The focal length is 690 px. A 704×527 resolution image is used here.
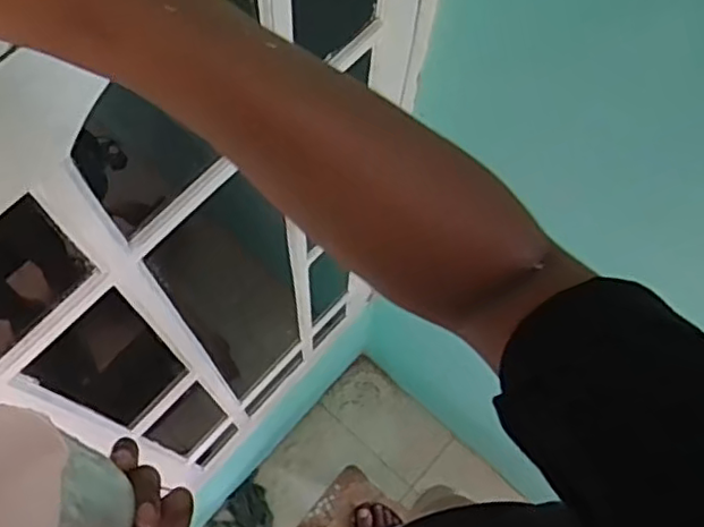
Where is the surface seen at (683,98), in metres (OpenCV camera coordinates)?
(0.291, -0.146, 0.626)

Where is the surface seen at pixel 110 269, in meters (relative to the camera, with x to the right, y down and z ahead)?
(-0.212, 0.005, 0.598)

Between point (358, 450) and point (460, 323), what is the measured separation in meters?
2.030

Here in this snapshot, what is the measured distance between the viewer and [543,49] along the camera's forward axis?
0.727 m

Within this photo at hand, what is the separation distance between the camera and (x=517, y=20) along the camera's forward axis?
0.730 m

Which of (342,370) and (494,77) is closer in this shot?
(494,77)

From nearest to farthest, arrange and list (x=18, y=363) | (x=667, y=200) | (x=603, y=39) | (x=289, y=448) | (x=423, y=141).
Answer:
1. (x=423, y=141)
2. (x=18, y=363)
3. (x=603, y=39)
4. (x=667, y=200)
5. (x=289, y=448)

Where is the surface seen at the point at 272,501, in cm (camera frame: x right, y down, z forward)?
(-25.0, 74.4, 217.9)

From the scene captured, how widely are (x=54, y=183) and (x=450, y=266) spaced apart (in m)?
0.285

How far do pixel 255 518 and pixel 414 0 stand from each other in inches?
70.93

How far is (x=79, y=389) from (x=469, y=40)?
1.131 m

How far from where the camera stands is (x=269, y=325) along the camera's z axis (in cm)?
204.2

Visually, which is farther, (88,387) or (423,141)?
(88,387)

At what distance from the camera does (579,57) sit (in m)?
0.692

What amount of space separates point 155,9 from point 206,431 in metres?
1.294

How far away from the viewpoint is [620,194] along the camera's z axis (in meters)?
0.837

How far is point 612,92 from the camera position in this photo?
2.282 feet

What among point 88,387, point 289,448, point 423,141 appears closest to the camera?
point 423,141

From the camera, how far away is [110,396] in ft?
5.113

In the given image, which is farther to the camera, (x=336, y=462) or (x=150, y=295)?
(x=336, y=462)

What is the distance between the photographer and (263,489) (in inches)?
85.72

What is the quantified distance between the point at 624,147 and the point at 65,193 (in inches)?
22.85

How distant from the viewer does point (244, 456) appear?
7.083ft
